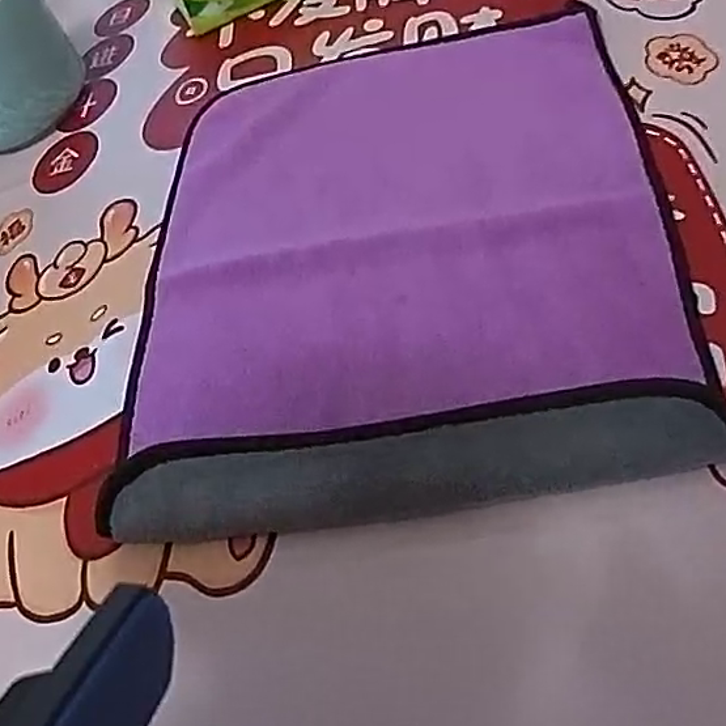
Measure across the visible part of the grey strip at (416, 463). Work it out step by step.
Real size ~ 3.8 cm
Edge pixels: (412, 430), (423, 516)
Size in pixels = sqrt((423 - 412)**2 + (516 - 430)**2) = 87 px
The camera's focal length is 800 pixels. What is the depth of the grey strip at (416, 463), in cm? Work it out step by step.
Distance from the camera = focal length * real size / size in pixels = 800 * 3.8 / 87 = 34.9 cm
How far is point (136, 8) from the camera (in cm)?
63.5
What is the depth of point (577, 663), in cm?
30.4
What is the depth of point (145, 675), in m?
0.106
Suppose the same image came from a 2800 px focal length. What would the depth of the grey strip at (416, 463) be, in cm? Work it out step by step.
Distance from the camera = focal length * real size / size in pixels = 2800 * 3.8 / 87 = 122.3 cm
